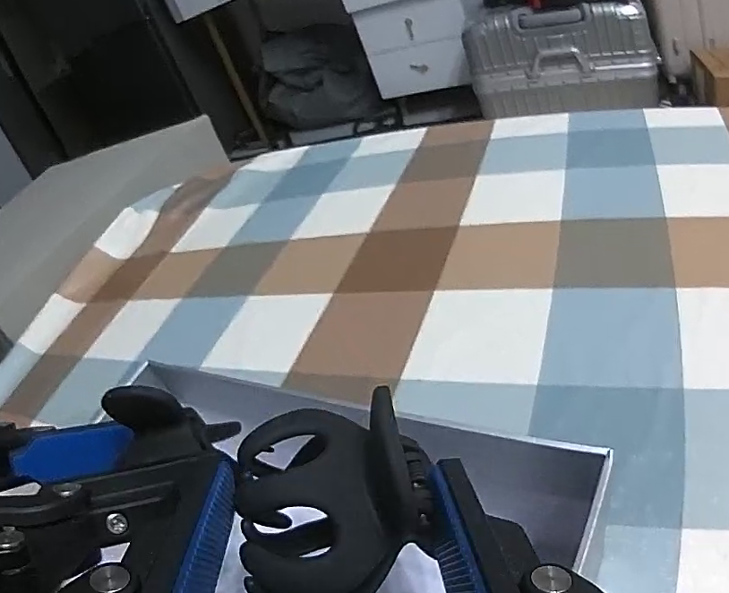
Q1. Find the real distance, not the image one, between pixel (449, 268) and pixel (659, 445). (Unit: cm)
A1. 16.0

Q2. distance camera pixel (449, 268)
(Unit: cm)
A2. 31.0

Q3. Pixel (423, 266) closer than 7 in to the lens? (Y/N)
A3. N.

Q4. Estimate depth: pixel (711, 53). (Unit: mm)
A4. 1114

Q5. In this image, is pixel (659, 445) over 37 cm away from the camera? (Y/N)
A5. N.

